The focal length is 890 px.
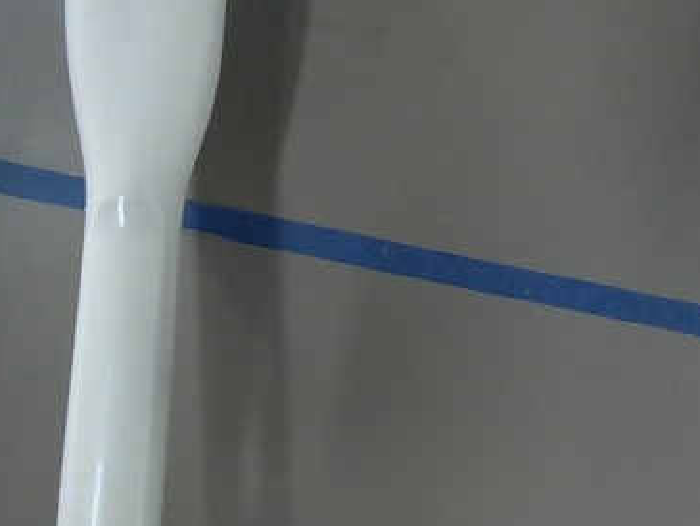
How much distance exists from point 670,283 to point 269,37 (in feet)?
0.482

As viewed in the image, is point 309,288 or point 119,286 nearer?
point 119,286

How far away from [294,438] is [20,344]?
0.091 m

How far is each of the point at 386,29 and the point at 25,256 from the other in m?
0.127

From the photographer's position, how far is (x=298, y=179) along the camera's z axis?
269 mm

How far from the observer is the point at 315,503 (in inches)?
11.38

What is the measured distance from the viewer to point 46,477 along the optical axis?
27.9cm

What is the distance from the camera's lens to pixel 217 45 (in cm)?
21.0

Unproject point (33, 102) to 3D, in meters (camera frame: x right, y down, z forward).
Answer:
(-0.093, -0.047, 0.257)

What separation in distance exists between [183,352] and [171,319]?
2.54 inches

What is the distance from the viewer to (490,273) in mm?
280

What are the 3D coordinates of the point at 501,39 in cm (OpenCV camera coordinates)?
(4.5, -6.6, 26.6)

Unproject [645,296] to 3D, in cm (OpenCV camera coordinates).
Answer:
(9.4, 1.1, 28.6)

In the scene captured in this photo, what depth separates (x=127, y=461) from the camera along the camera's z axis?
0.204 m

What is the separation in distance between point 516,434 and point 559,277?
5.3cm

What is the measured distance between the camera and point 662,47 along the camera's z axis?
0.890 ft

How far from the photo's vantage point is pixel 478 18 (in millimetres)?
264

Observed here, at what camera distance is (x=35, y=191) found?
261mm

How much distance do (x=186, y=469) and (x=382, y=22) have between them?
15.2 centimetres

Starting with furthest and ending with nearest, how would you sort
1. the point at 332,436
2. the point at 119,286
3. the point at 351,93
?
the point at 332,436, the point at 351,93, the point at 119,286

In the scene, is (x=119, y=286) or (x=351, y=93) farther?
(x=351, y=93)

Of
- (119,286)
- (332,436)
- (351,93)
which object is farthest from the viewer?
(332,436)

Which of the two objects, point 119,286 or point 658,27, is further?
point 658,27
